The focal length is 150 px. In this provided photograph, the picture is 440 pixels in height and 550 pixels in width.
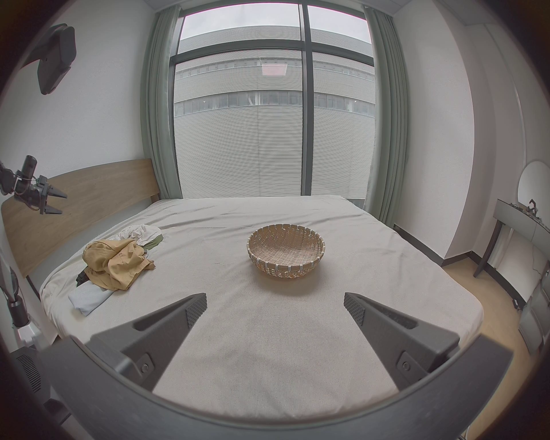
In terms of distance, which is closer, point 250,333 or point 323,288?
point 250,333

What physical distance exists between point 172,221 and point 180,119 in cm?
117.8

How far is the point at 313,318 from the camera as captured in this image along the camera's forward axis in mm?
322

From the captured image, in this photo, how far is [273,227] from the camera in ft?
2.089

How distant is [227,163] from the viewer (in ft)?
4.720

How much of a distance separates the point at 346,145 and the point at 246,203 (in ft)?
3.721

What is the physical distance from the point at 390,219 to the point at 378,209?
23.2 centimetres

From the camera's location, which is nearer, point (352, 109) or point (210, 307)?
point (210, 307)

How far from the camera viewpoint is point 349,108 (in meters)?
1.160

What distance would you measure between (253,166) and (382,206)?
146.3 centimetres

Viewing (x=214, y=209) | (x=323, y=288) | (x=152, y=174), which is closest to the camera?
(x=323, y=288)

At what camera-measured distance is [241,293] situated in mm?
404

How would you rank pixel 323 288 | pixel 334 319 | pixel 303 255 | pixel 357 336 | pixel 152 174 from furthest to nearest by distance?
pixel 152 174 > pixel 303 255 > pixel 323 288 > pixel 334 319 > pixel 357 336

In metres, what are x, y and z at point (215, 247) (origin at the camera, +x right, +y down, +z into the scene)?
(-0.260, 0.118, 0.626)

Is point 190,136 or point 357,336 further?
point 190,136

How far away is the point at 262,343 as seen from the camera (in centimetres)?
27.0

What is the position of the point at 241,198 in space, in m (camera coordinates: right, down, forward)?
(-0.310, -0.205, 1.372)

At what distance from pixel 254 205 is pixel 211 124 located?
3.224 ft

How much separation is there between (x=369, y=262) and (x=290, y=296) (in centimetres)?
34.9

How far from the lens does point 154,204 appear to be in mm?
1235

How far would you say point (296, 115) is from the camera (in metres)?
1.302

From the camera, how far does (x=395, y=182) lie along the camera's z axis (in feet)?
4.304

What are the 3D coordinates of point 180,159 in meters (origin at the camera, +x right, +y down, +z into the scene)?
(-1.028, -0.660, 1.381)
